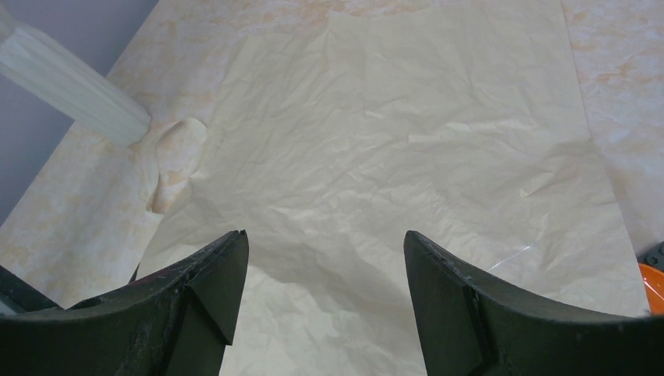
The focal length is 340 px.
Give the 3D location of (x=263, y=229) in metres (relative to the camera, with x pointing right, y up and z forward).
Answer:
(-0.091, -0.051, 0.447)

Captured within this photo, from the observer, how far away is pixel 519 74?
0.435 m

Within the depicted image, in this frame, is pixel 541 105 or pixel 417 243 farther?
pixel 541 105

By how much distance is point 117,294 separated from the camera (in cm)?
7.9

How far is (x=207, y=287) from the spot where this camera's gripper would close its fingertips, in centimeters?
6.0

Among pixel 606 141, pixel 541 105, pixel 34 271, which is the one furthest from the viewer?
pixel 34 271

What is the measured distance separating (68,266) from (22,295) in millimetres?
93

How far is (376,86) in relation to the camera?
49.2 centimetres

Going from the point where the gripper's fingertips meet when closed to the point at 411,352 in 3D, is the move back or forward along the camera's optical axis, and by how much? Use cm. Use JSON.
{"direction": "forward", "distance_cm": 16.3}

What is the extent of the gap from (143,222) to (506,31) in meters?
0.602

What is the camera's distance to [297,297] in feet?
1.184

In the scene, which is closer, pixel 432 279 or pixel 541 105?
pixel 432 279

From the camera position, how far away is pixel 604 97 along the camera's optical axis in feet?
1.288

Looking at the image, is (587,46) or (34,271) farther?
(34,271)

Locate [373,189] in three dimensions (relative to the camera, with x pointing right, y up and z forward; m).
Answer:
(0.052, 0.001, 0.428)

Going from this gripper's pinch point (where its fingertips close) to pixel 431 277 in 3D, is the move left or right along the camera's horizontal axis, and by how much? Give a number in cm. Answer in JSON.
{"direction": "right", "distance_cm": 3.6}

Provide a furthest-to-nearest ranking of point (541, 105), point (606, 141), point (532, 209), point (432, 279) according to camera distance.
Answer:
point (541, 105)
point (606, 141)
point (532, 209)
point (432, 279)

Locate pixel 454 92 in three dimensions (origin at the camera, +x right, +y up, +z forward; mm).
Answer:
(163, 130, 451)

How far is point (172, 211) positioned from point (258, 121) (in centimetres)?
18.6

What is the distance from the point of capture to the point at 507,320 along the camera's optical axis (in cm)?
6.3

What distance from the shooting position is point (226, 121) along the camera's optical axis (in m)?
0.552

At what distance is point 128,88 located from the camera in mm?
669

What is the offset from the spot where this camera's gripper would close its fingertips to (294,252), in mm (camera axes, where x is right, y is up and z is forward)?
(-44, -57, 274)

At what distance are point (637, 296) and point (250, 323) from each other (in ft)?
1.158

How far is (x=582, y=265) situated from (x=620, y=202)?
0.347ft

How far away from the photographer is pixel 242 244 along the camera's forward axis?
0.452ft

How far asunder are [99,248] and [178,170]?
0.565 ft
